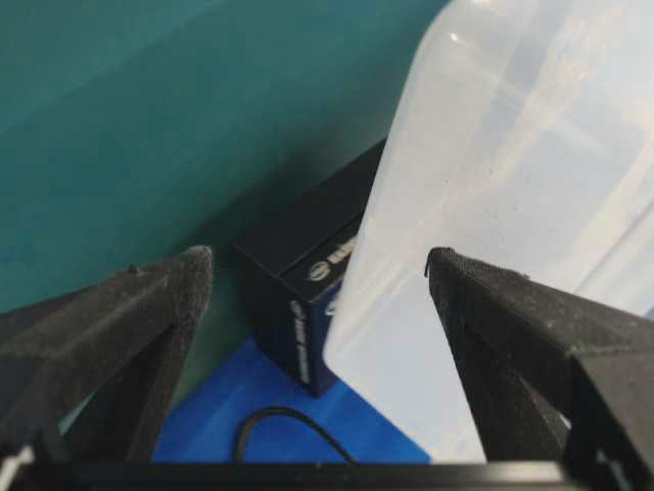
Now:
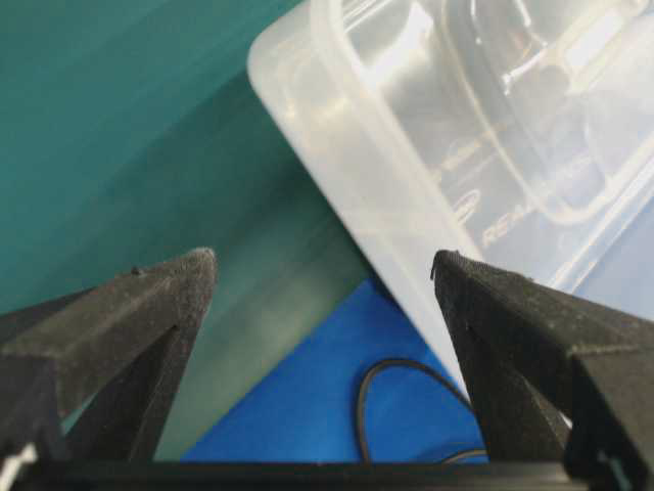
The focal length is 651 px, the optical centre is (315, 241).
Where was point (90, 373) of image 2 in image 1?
on the gripper
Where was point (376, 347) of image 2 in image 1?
[259, 396]
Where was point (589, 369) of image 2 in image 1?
on the gripper
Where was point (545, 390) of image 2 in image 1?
on the gripper
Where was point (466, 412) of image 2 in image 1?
[338, 449]
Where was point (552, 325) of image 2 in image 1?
on the gripper
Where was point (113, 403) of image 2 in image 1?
on the gripper
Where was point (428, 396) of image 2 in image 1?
[305, 437]
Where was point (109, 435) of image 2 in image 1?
on the gripper
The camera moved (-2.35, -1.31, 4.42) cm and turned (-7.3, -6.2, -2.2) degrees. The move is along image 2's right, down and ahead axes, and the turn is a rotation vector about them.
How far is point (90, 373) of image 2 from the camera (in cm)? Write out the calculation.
Match in image 1: it moves with the camera, so can't triangulate
Depth: about 9.8 cm
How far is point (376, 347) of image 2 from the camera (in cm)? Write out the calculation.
Match in image 1: (259, 396)
Lens distortion: small
Without the rotation = (259, 396) rotated by (7.3, 6.2, 2.2) degrees = (326, 309)
Disparity in x = 326 - 376 = -50 px
Pixels from centre = 326 - 315 = 11 px
Depth = (focal length * move right - pixels from centre * move ahead) / disparity = (651 * (-2.35) - 11 * 4.42) / (-50) = (-1529.85 - 48.62) / (-50) = -1578.47 / (-50) = 31.6 cm
